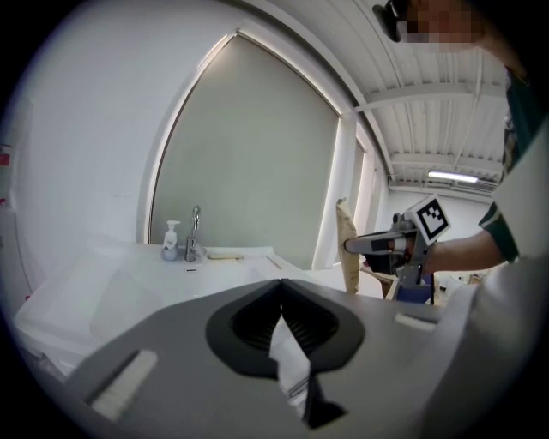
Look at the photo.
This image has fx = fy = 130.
Report the depth value at the soap bottle at (171, 240). In millimetres, please.
Answer: 430
farther from camera: point (200, 141) or point (304, 224)?
Answer: point (304, 224)
What's the depth of the faucet at (195, 226) in this frame, in millimetres?
Answer: 407
Depth-wise, which is further back, the packet at (350, 271) or point (288, 233)?
Answer: point (288, 233)
Is point (323, 221) further back in the scene than point (391, 230)?
Answer: Yes.
